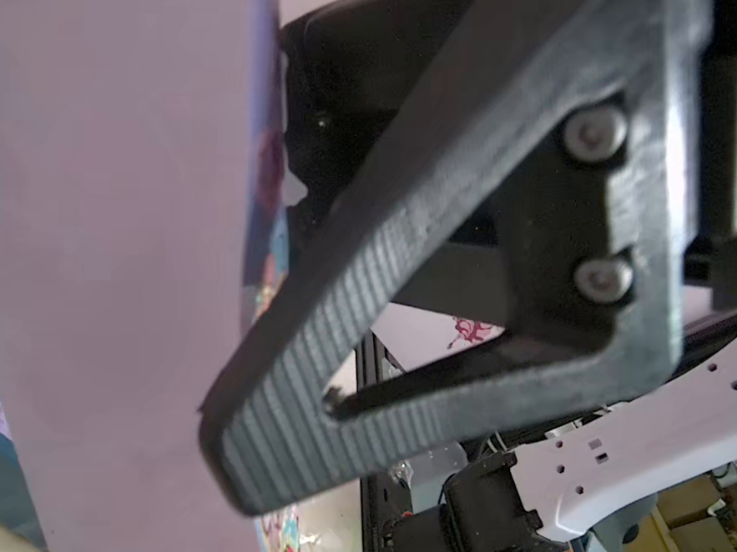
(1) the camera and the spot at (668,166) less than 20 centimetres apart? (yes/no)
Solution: yes
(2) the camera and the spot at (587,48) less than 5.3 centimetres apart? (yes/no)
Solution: no
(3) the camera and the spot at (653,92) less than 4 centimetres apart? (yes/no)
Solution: no
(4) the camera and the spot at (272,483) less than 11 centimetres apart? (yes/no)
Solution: yes
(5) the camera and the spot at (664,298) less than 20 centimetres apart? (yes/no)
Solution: yes
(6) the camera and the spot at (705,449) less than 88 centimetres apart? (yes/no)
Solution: yes
